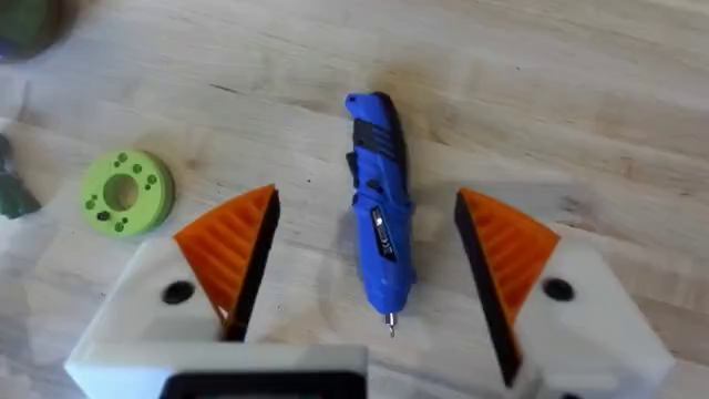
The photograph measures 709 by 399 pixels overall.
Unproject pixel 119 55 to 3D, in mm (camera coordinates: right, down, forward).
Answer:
(-255, -146, 431)

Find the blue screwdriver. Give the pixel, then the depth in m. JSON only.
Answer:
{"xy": [377, 211], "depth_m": 0.359}

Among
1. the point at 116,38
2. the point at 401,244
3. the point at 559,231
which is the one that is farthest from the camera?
the point at 116,38

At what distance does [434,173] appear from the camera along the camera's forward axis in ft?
1.31

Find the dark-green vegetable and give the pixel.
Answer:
[11, 190]

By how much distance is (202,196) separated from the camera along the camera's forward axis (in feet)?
1.37

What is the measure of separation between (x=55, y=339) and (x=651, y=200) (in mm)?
610

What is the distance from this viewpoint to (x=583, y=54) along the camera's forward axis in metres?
0.39

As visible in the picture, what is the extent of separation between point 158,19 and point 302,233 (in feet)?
0.90

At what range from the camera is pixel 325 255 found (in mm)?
404

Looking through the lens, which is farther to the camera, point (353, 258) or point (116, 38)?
point (116, 38)

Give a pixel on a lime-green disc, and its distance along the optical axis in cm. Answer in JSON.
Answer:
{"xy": [126, 191], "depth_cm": 42.0}

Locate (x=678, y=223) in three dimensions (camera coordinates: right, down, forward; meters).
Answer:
(0.298, 0.028, 0.378)

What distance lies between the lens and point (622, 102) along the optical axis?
388mm

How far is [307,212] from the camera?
0.41 m

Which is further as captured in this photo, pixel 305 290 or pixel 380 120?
pixel 305 290

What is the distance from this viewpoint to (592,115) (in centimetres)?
38.9

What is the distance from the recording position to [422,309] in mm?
394

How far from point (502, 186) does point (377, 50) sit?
0.18 m

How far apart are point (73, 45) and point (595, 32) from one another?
0.54 m
